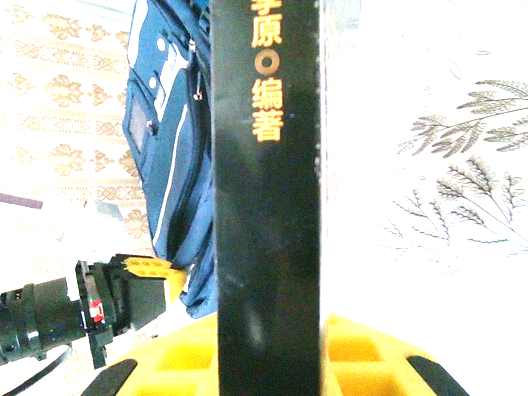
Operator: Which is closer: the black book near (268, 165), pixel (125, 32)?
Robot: Of the black book near (268, 165) and pixel (125, 32), nearest the camera position is the black book near (268, 165).
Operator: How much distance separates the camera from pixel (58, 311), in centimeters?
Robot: The camera is separated from pixel (58, 311) by 26.0 centimetres.
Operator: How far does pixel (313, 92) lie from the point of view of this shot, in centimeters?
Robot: From the viewpoint of this photo, pixel (313, 92) is 5.0 centimetres away.
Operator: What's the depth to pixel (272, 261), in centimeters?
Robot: The camera is separated from pixel (272, 261) by 5.2 centimetres.
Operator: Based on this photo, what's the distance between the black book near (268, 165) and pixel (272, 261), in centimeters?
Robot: From the black book near (268, 165) to pixel (272, 261) it is 1.5 centimetres.
